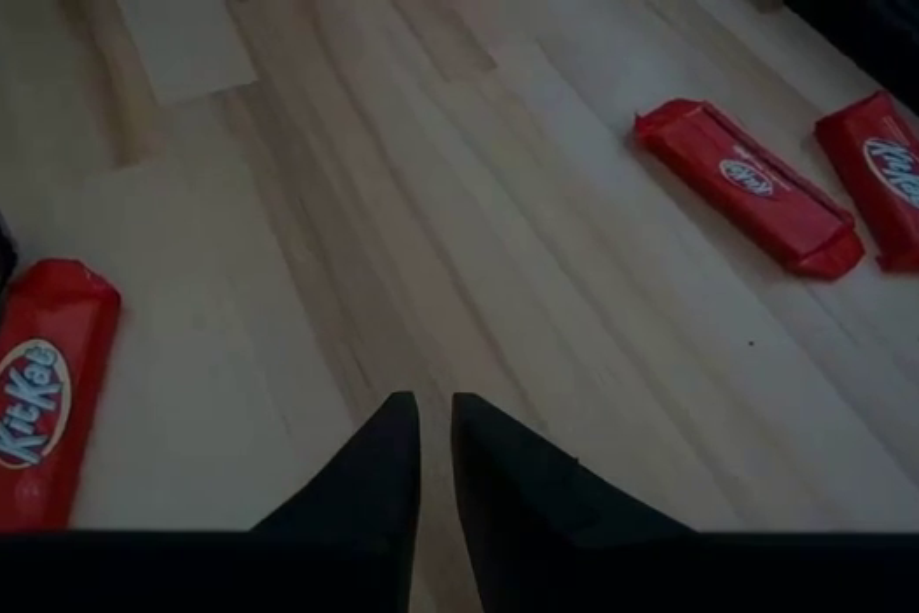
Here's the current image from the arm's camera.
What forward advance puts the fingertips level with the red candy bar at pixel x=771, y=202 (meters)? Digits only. 0.109
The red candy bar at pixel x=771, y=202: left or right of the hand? right
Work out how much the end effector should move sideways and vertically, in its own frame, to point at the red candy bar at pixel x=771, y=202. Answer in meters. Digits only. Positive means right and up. (0.127, 0.024)
